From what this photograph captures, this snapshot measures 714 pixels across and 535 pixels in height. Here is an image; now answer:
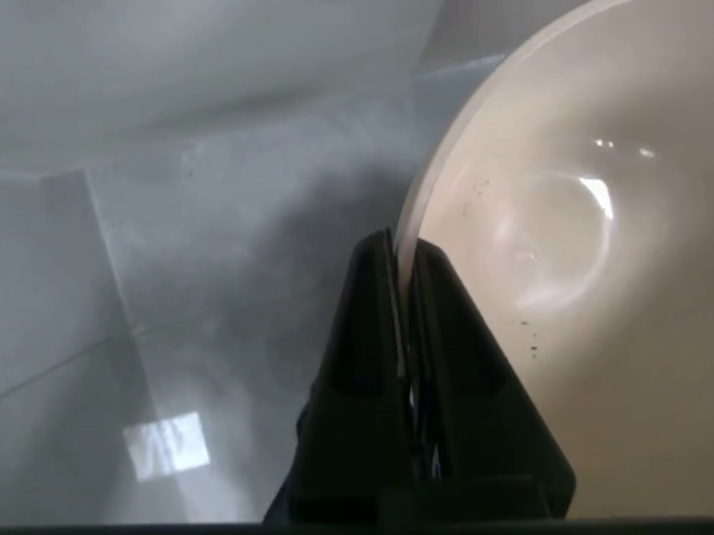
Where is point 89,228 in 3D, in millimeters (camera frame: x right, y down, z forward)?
(-356, -52, 650)

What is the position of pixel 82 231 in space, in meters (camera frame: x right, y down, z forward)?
(-0.359, -0.047, 0.636)

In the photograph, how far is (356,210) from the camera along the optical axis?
67.4 centimetres

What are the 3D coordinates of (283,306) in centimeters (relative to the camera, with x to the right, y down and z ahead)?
(-10.4, 5.6, 68.9)

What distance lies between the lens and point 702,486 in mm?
155

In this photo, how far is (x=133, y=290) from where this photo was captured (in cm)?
68.0

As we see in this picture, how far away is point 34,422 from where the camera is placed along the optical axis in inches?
18.96

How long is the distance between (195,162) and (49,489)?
0.41 meters

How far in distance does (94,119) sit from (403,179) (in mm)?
382

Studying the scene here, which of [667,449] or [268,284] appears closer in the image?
[667,449]

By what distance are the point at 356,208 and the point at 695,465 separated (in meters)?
0.55

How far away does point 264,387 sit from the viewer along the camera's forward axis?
2.315ft

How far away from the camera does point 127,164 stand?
654 mm

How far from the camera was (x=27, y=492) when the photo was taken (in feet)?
1.48

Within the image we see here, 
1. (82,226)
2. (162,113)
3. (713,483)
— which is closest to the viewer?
(713,483)

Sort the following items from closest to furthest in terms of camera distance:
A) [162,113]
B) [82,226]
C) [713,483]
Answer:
[713,483]
[162,113]
[82,226]

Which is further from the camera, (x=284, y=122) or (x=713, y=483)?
(x=284, y=122)

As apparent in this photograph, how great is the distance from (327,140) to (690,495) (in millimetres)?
583

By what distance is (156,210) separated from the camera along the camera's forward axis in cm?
66.6

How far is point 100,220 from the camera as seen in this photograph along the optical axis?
0.67m

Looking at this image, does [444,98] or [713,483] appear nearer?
[713,483]

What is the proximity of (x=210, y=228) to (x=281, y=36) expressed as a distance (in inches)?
15.01

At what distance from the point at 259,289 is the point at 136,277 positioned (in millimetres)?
172
